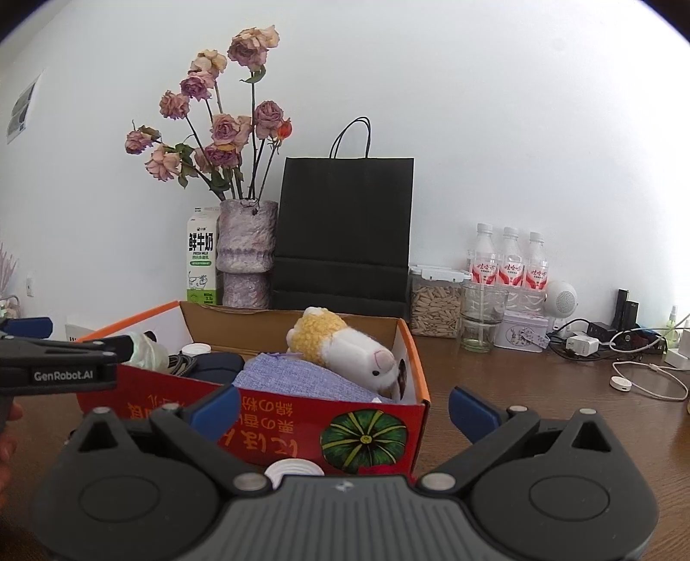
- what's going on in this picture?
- a gripper is in front of a red cardboard box holding a plush toy, folded cloth and other bits on a wooden table, with a vase of flowers, a black paper bag and some bottles behind it.
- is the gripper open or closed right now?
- the gripper is open, with its two fingers spread apart.
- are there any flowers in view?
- yes, in the vase at the back
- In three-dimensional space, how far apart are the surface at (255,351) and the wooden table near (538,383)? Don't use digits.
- sixteen inches
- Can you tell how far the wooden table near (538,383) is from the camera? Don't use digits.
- fifteen inches
